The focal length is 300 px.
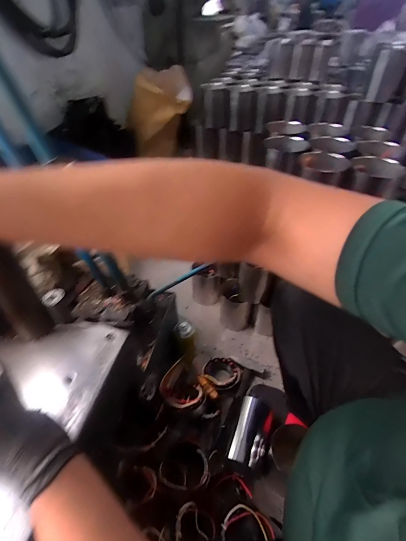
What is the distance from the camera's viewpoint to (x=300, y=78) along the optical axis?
149.2 centimetres

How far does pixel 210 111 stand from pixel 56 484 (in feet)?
4.78

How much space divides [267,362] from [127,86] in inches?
73.62

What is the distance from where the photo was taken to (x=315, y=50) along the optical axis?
1.36 metres

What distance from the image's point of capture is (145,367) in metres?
0.75

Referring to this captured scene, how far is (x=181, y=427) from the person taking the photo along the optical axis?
2.711ft

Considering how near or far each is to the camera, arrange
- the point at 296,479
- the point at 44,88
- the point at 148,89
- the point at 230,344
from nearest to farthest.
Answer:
the point at 296,479
the point at 230,344
the point at 44,88
the point at 148,89

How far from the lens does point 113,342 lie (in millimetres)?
595

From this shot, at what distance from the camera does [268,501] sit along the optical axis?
760mm

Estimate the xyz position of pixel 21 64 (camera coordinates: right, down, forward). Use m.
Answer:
(-0.759, -0.857, 1.259)

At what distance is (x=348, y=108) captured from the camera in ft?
3.87

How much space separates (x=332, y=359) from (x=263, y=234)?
1.204 feet

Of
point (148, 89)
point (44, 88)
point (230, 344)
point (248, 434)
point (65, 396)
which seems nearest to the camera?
point (65, 396)

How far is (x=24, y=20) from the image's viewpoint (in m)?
1.12

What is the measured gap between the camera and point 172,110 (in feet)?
5.56

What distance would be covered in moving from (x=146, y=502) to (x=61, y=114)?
155.4 cm

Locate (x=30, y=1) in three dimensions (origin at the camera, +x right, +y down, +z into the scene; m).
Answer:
(-0.659, -1.031, 1.155)

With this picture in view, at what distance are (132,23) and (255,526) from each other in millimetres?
2272

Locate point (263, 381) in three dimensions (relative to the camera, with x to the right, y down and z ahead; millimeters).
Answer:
(198, 363, 985)

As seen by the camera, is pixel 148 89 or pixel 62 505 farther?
pixel 148 89

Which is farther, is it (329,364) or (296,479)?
(329,364)

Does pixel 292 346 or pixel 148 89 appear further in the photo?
pixel 148 89

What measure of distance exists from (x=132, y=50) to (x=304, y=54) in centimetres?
102.9
